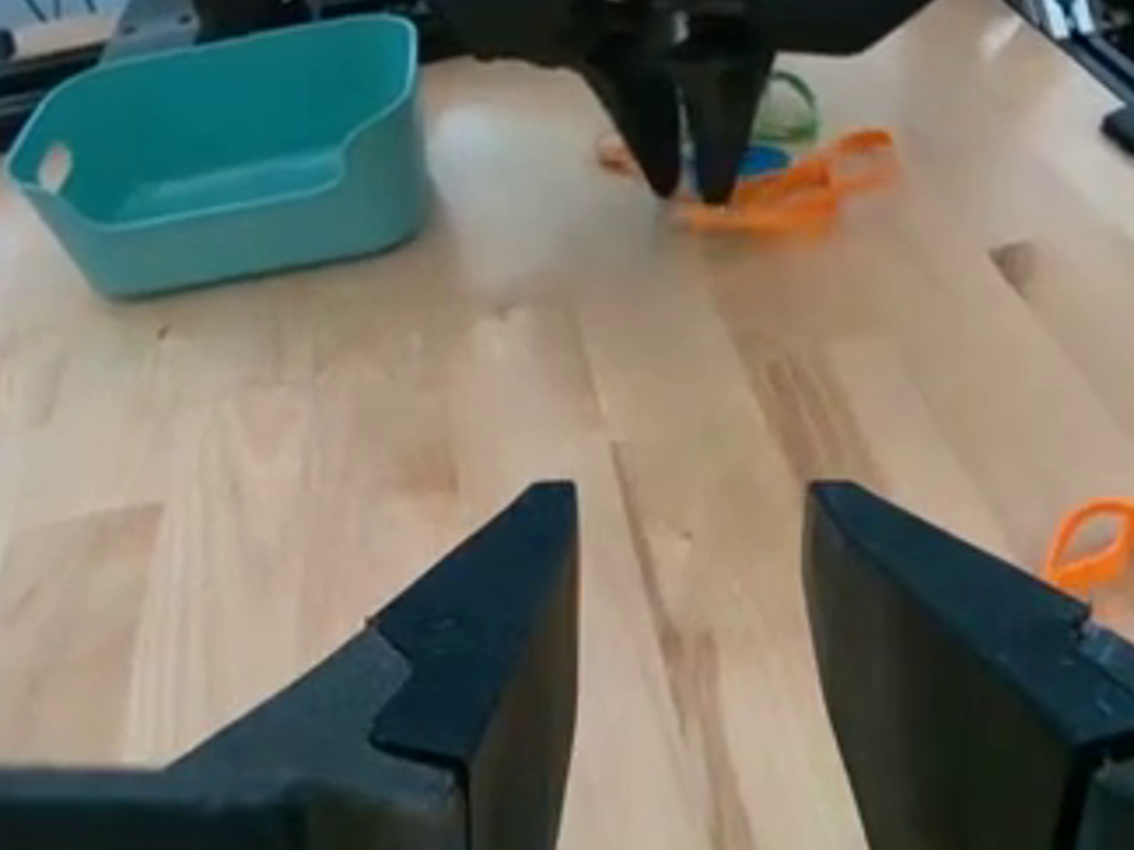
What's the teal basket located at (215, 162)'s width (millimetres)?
Somewhere near 142 mm.

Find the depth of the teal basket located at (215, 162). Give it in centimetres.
It's 49.4 cm away.

